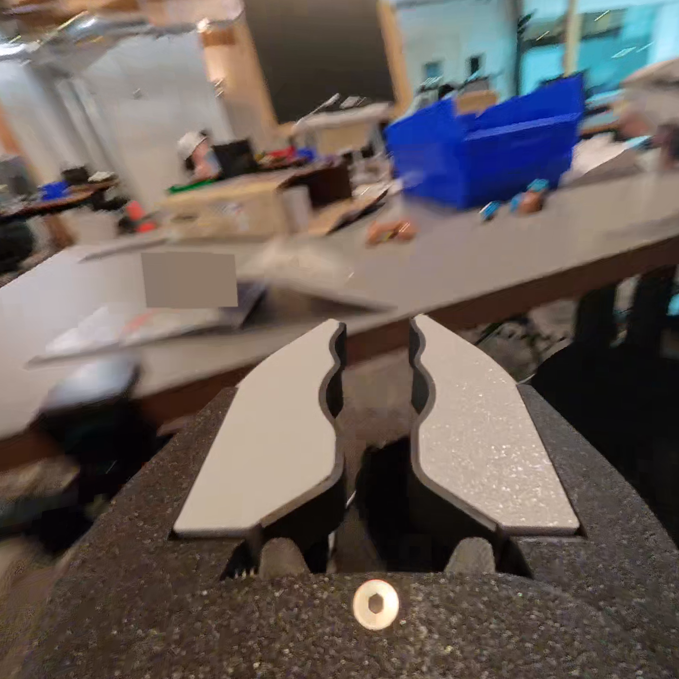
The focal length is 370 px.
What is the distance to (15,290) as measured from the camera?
25.00 inches

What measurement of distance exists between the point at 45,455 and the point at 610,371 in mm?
992

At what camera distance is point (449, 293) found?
0.319 metres

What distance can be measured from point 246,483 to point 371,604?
32mm

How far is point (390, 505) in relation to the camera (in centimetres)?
107.3

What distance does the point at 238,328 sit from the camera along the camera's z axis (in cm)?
34.0

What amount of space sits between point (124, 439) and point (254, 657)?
0.274 meters

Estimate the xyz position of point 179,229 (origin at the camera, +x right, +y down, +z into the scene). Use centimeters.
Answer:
(-28.3, -19.8, 72.6)

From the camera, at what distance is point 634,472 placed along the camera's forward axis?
563 millimetres

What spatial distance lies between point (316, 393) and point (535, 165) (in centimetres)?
62.0

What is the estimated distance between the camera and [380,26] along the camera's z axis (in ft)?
2.684

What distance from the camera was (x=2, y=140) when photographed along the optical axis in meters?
5.415

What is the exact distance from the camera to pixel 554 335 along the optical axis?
1585mm

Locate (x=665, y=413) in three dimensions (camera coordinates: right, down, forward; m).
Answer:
(0.603, 0.138, 0.621)

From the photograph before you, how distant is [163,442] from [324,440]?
266 millimetres

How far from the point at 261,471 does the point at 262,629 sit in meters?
0.029

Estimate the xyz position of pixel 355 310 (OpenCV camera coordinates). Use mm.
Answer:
(16, -25, 325)

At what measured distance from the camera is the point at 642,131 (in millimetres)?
339
